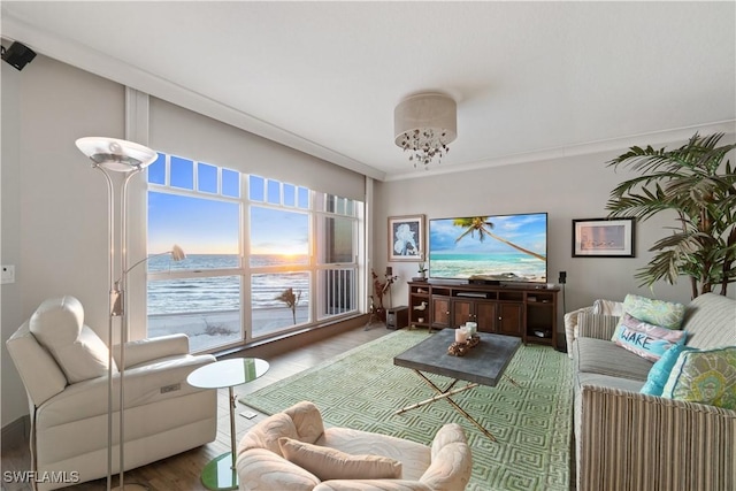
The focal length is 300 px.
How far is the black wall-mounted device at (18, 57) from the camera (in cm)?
193.4
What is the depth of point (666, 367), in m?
1.50
